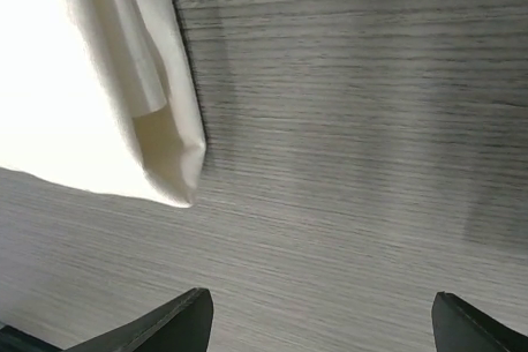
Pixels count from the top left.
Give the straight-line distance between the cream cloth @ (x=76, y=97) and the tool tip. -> 11.2 centimetres.
